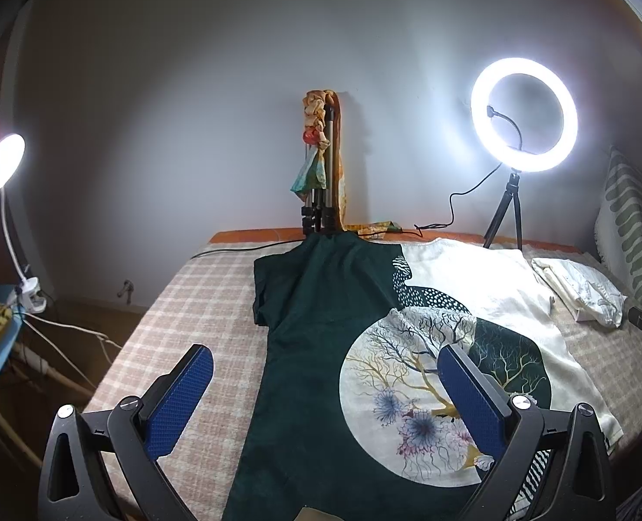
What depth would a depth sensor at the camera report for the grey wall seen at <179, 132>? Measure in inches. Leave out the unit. 21.4
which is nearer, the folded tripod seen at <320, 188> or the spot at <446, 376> spot at <446, 376>
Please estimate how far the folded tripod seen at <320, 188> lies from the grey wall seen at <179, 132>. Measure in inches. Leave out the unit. 15.4
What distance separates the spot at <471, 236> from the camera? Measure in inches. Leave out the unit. 23.6
